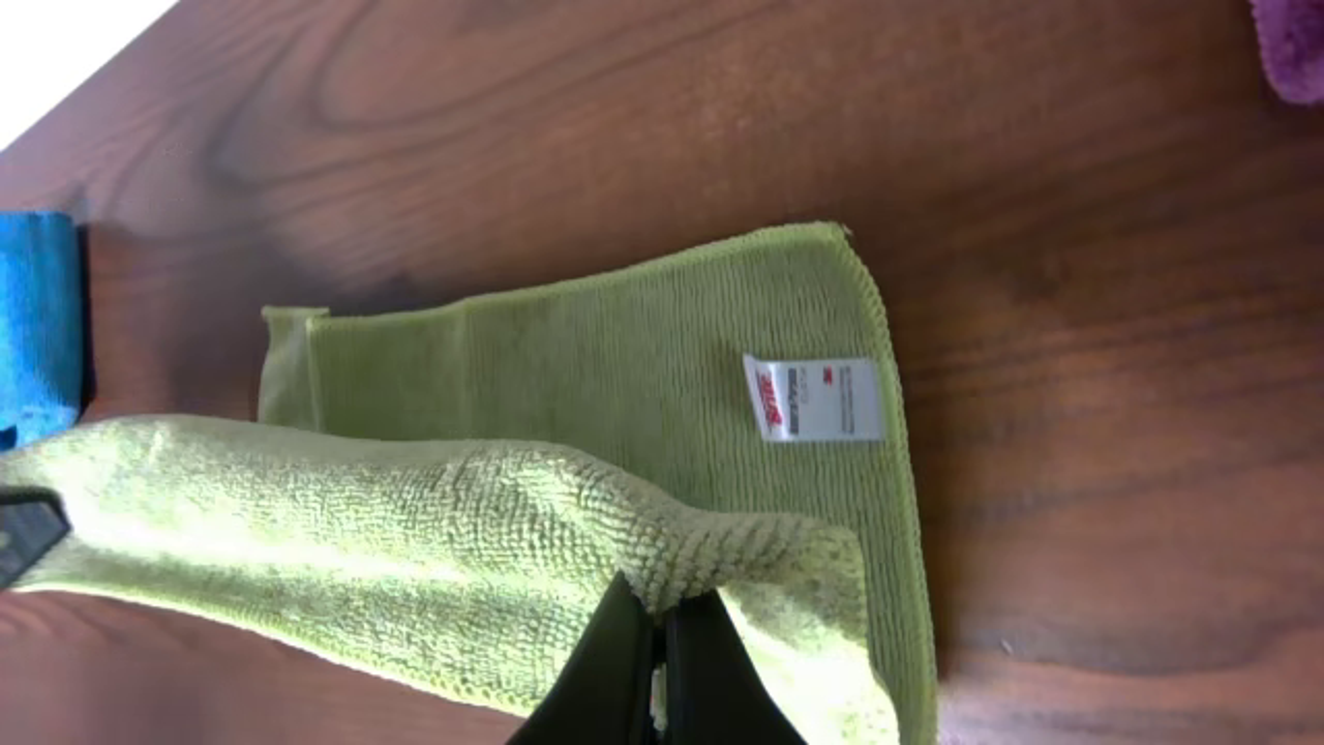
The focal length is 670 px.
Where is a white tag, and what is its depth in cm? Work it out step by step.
Pixel: (816, 394)
Edge pixels: (751, 399), (878, 399)
Apparent size = 878 - 751 = 127 px
True size: about 3.3 cm
Depth = focal length * true size / apparent size = 670 * 3.3 / 127 = 17.4 cm
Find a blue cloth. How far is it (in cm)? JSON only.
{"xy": [38, 236], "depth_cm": 40.5}
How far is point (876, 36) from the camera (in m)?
0.176
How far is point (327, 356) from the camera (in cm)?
28.2
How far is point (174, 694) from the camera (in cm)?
34.0
